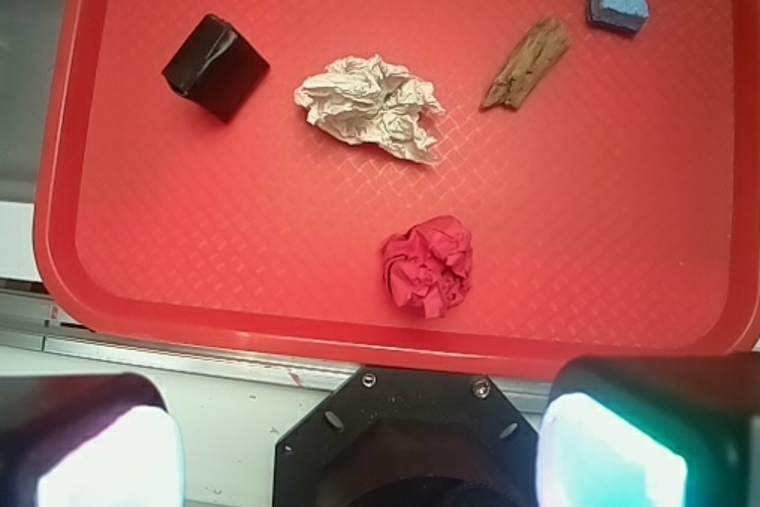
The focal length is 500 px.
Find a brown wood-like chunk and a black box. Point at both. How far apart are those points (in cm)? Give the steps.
Brown wood-like chunk: at (525, 63), depth ≈ 27.4 cm
Black box: at (216, 66), depth ≈ 24.5 cm
Gap across the image ≈ 16.6 cm
Depth gap = 27.4 − 24.5 = 2.9 cm
Straight-line distance = √(gap across the image² + depth gap²) = √(16.6² + 2.9²) = 16.9 cm
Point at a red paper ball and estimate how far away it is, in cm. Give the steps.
Location: (427, 265)
Edges: (423, 222), (434, 319)
Size in the image = √((434 − 423)² + (319 − 222)²) = 98 px
True size ≈ 5.2 cm
Depth = focal length × true size / size in the image = 500 × 5.2 / 98 = 26.5 cm
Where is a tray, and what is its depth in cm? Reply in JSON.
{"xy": [265, 250], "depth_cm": 28.5}
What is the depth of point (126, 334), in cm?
26.8
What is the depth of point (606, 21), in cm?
28.1
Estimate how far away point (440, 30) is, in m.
0.292
